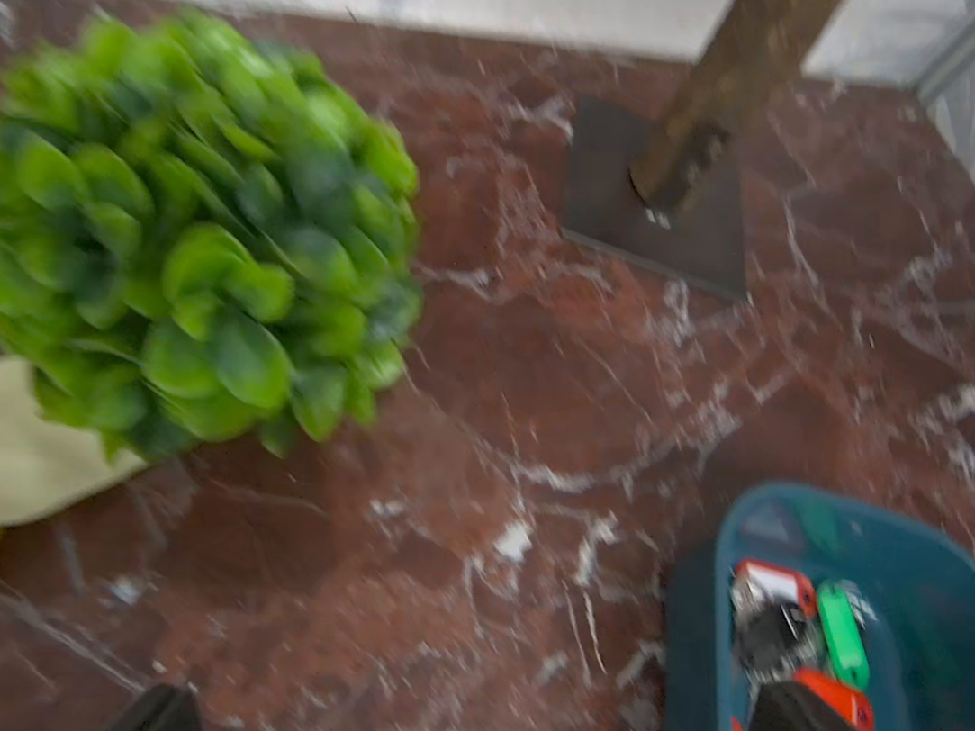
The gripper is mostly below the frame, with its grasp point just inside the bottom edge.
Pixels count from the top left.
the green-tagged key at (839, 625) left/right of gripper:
right
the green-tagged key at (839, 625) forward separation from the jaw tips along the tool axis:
175 mm
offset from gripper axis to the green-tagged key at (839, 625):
right 201 mm, down 177 mm
